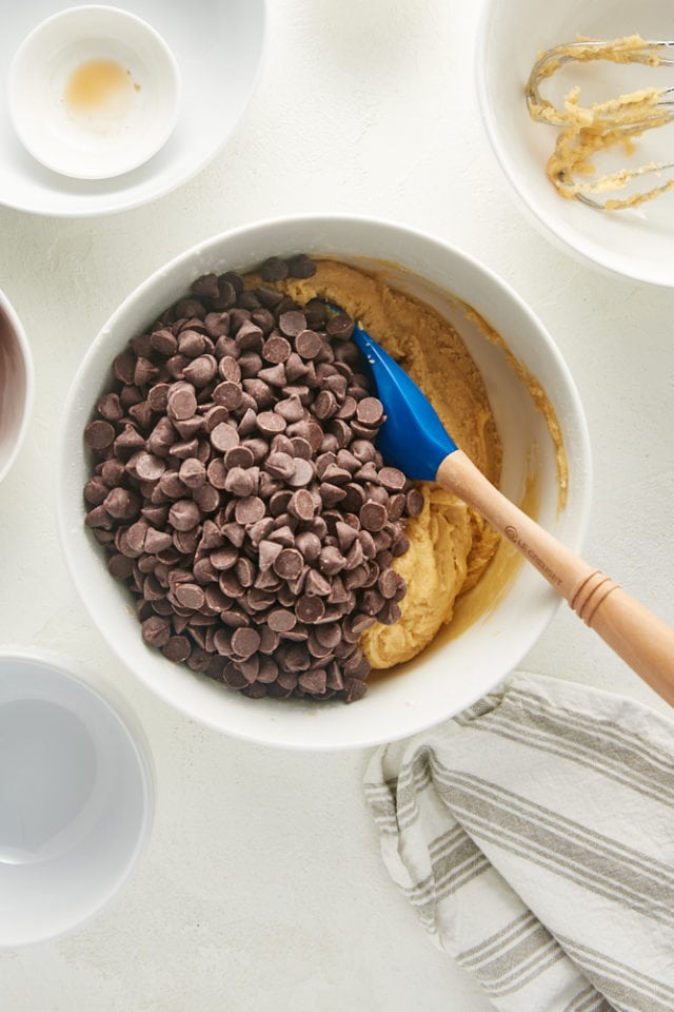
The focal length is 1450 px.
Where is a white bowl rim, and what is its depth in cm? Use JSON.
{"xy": [316, 220], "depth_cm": 59.2}
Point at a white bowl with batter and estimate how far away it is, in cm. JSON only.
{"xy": [519, 472], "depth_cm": 64.7}
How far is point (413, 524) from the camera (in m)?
0.62
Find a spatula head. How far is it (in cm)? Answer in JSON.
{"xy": [404, 416], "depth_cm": 60.6}
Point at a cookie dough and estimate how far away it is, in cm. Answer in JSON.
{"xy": [467, 422], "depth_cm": 65.4}
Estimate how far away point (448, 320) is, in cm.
64.6
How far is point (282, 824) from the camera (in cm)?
69.9
